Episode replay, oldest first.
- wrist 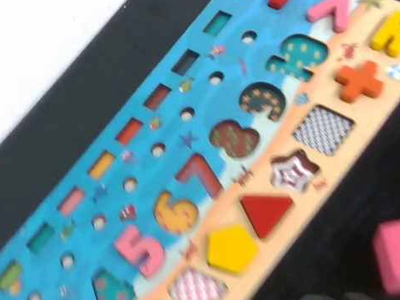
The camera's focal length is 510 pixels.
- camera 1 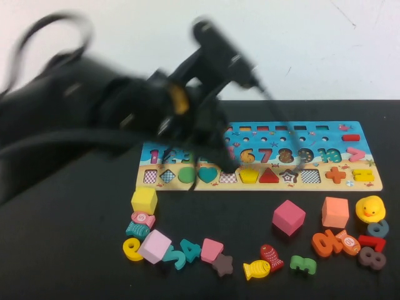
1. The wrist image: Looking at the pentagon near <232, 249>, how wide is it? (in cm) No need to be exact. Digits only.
3
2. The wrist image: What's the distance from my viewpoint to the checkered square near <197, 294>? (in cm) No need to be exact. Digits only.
36
